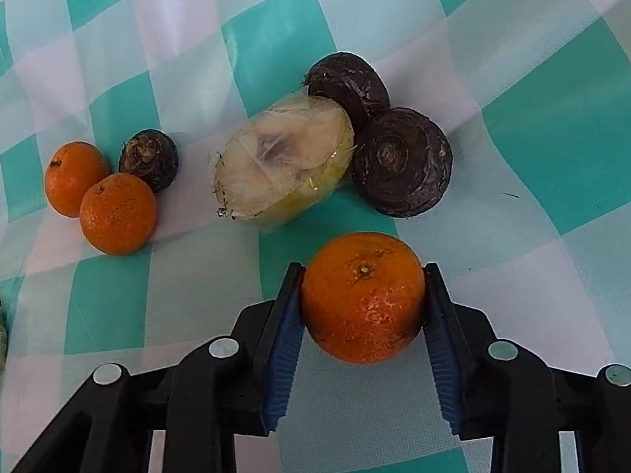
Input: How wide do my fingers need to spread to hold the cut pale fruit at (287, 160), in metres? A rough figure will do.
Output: 0.06 metres
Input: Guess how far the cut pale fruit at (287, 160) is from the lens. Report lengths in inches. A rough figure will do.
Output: 6 inches
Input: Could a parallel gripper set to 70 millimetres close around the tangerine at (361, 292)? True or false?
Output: True
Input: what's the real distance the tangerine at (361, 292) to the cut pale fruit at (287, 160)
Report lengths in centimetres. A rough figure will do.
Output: 7 centimetres
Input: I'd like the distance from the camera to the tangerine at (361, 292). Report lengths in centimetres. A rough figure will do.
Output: 10 centimetres
